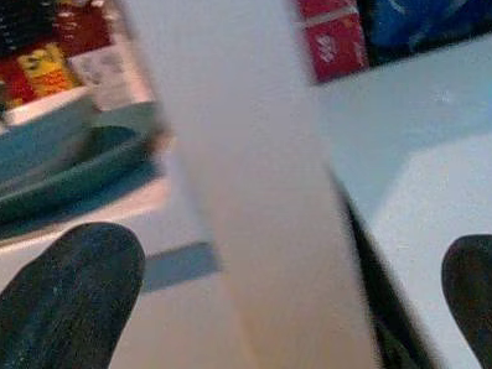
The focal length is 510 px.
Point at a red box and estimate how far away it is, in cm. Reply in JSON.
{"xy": [337, 46], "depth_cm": 84.2}
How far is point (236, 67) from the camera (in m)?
0.29
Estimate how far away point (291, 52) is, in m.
0.29
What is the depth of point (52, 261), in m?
0.08
